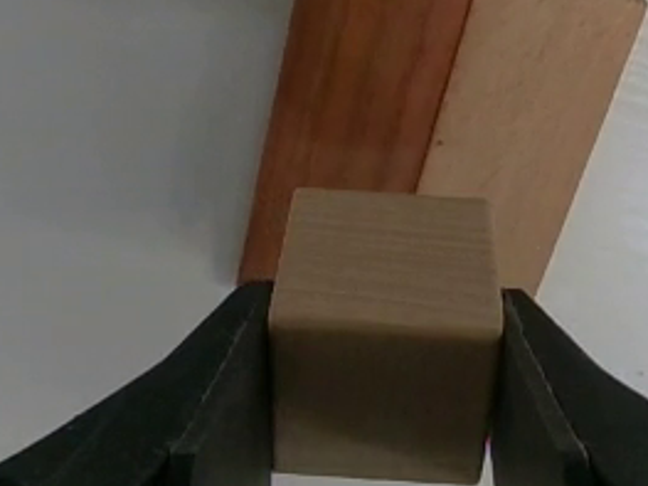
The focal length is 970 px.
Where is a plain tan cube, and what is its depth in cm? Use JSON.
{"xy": [385, 319], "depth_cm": 12.1}
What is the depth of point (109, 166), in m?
0.201
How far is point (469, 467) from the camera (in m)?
0.132
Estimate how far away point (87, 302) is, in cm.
21.7
